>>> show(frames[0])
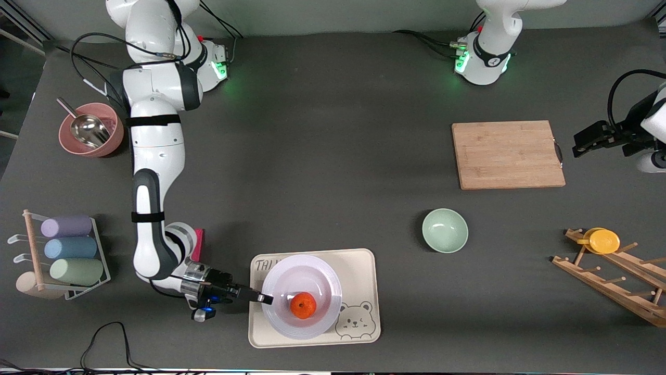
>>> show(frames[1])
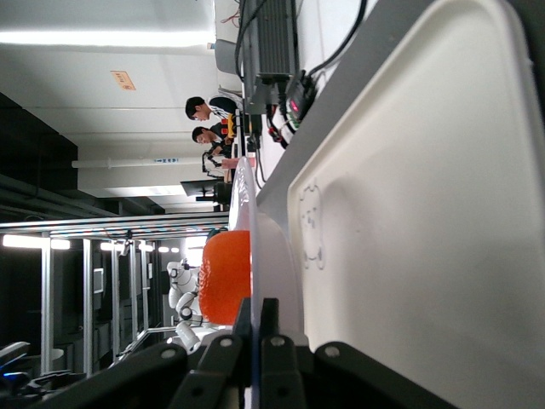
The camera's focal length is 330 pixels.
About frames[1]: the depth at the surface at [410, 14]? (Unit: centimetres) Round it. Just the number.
18
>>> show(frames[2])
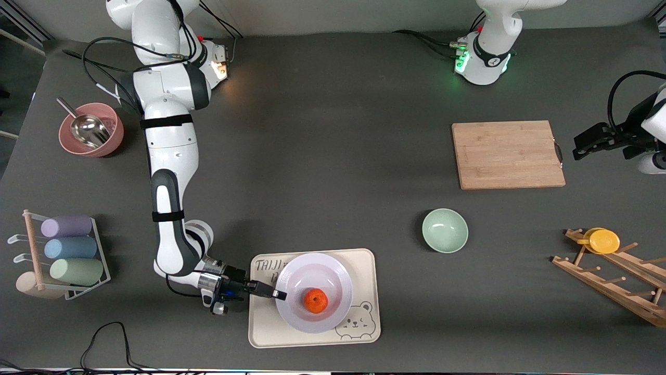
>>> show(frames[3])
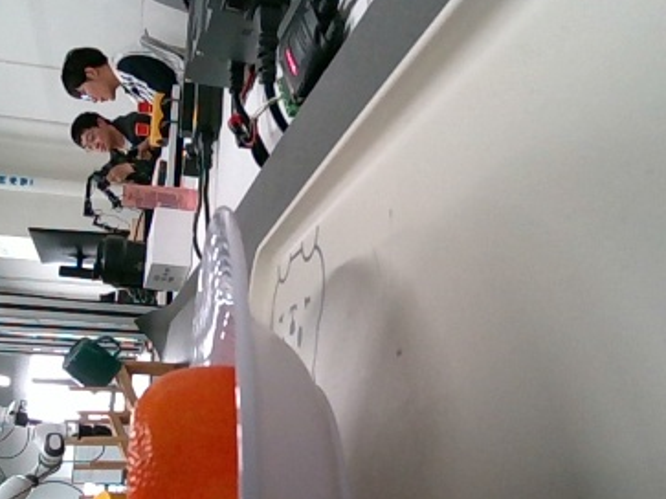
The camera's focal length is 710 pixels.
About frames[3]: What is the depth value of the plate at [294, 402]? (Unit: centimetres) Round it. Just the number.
19
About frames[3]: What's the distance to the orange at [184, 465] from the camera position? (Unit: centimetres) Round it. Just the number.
18
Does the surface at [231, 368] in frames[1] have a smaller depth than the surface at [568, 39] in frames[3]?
Yes
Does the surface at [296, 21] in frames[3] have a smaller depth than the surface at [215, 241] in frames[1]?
No
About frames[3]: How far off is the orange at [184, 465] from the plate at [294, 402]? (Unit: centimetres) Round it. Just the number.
3
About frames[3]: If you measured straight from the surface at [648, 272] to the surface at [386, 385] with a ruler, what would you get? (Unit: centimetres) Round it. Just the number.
12
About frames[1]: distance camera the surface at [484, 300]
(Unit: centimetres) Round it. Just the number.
13
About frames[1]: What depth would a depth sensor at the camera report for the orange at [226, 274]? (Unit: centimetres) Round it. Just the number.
19
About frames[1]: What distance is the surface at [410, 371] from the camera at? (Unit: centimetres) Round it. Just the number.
19
